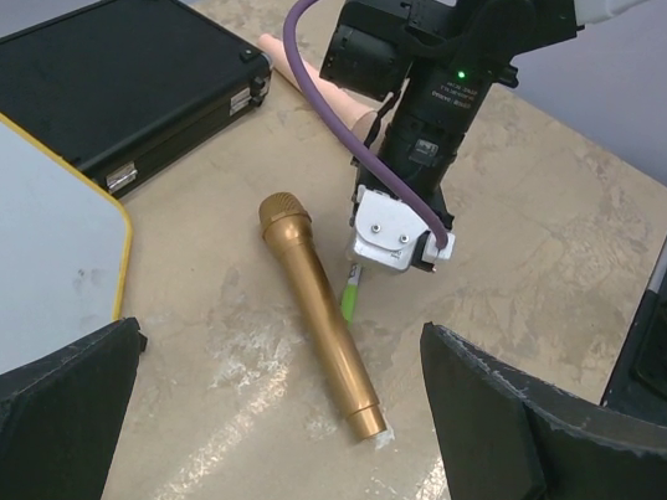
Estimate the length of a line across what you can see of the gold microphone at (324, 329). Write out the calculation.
Physical span ≈ 22.6 cm
Opposite edges: (274, 195), (365, 437)
Span in pixels = √((365 - 274)² + (437 - 195)²) = 259 px
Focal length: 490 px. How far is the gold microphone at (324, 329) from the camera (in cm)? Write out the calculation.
Depth = focal length · physical span / span in pixels = 490 · 22.6 / 259 = 42.8 cm
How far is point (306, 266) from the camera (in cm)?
42.9
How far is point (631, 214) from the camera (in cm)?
61.7
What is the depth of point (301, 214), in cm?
44.8
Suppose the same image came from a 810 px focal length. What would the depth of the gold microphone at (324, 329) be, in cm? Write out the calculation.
Depth = focal length · physical span / span in pixels = 810 · 22.6 / 259 = 70.7 cm
